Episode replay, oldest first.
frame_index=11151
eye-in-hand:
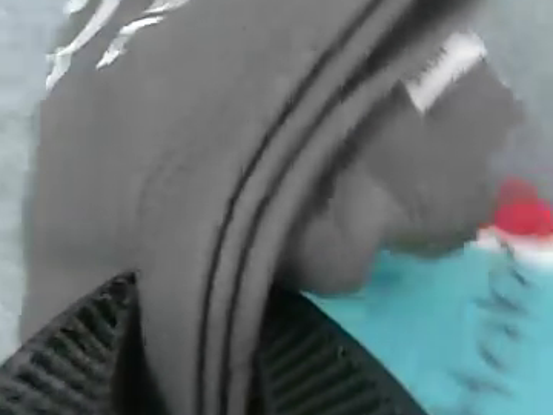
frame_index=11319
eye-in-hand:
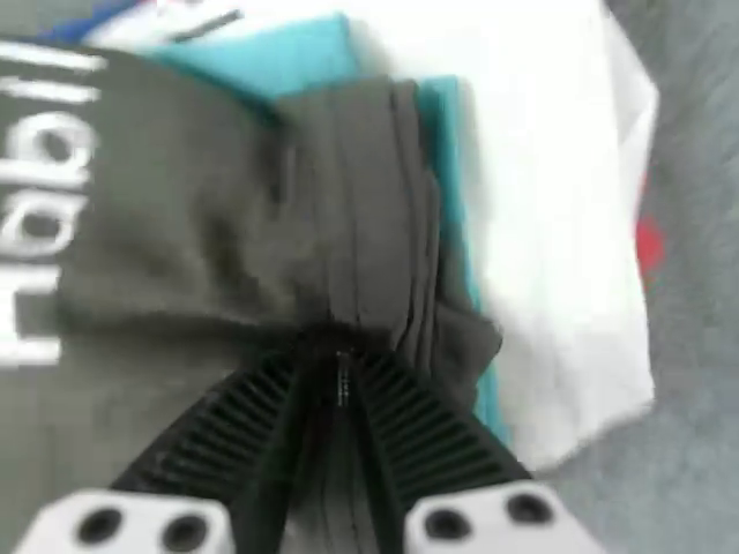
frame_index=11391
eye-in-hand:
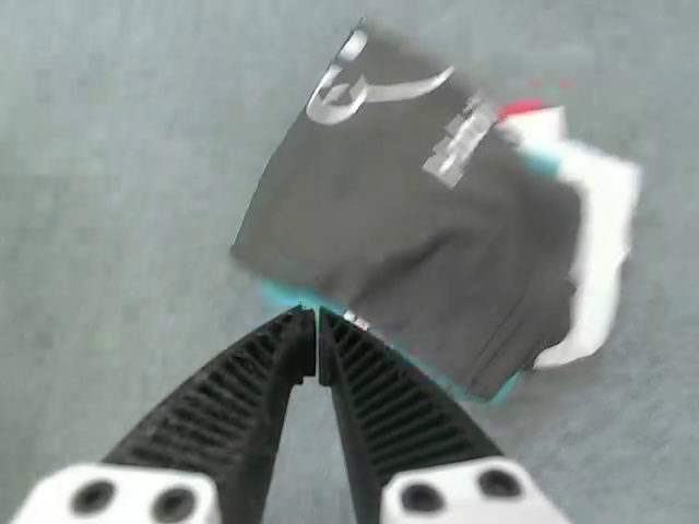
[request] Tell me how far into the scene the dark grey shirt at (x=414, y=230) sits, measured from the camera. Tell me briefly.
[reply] Estimated at 24.7cm.
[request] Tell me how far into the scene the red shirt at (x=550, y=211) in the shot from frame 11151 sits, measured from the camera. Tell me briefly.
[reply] Around 24.9cm.
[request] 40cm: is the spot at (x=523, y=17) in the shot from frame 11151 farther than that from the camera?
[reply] No.
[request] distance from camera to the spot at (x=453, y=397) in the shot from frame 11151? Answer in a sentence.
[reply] The spot at (x=453, y=397) in the shot from frame 11151 sits about 19.9cm away.
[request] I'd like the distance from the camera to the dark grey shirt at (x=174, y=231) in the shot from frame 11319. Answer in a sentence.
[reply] It's 10.8cm away.
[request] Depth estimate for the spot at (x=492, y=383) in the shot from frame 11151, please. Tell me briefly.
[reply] 20.0cm, roughly.
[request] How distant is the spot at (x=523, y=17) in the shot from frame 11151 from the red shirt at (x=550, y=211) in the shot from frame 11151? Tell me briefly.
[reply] 7.9cm
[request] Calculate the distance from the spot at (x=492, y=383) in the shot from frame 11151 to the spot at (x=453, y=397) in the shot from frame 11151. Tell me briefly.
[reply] Approximately 1.1cm.
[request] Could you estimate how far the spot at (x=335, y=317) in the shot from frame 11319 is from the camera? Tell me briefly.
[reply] About 11.7cm from the camera.
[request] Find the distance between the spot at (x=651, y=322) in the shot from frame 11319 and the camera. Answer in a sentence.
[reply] It's 17.1cm away.
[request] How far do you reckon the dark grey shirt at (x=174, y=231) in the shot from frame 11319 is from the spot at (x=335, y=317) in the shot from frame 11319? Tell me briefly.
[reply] 3.8cm
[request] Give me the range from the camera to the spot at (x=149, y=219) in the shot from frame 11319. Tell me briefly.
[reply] Roughly 10.8cm.
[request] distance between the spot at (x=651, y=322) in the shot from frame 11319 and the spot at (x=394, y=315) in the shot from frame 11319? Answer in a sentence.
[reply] It's about 10.3cm.
